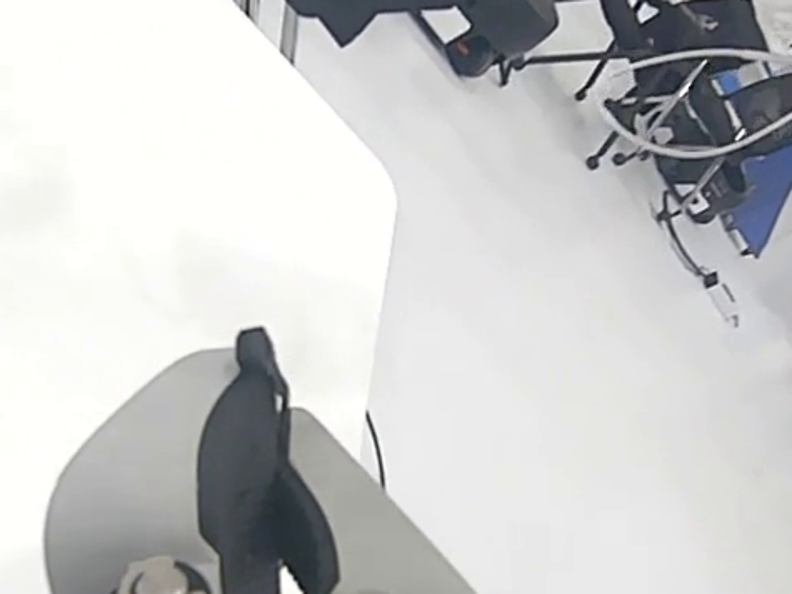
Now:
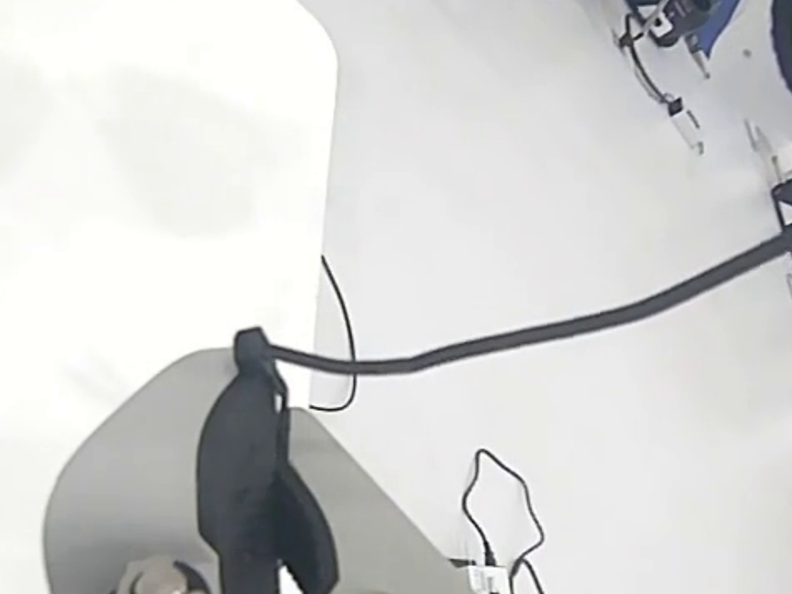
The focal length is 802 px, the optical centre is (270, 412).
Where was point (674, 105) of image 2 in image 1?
[710, 278]
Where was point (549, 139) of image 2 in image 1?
[587, 301]
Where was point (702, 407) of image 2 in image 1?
[738, 581]
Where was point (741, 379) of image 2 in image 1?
[777, 554]
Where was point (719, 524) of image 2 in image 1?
out of view
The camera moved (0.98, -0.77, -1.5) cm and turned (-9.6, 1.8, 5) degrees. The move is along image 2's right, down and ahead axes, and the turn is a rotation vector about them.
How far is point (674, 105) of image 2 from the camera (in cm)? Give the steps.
Match in image 1: (710, 278)
Lens distortion: small
Without the rotation = (710, 278) rotated by (9.6, -1.8, -5) degrees = (678, 99)
Shift in y = 99 - 105 = -6 px, too small to triangulate
Depth by eye: about 371.8 cm
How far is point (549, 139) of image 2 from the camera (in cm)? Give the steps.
Match in image 1: (587, 301)
Lens distortion: small
Without the rotation = (587, 301) rotated by (9.6, -1.8, -5) degrees = (553, 134)
Shift in y = 134 - 139 = -5 px, too small to triangulate
Depth by eye: about 275.6 cm
